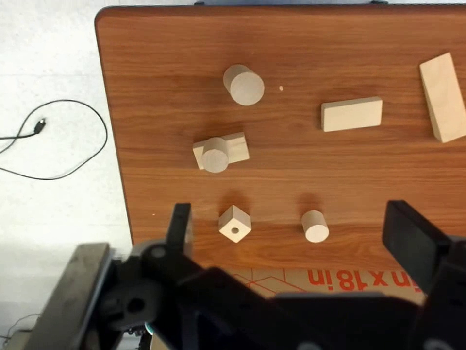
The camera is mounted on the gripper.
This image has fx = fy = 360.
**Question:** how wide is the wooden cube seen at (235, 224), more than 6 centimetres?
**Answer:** No

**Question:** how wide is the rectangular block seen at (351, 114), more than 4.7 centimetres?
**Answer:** No

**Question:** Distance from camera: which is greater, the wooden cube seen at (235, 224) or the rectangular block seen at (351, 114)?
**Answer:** The wooden cube

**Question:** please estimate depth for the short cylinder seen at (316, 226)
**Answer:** 44.0 centimetres

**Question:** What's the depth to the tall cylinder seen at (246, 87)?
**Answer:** 32.6 centimetres

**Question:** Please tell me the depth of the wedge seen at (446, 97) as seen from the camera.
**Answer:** 37.3 centimetres

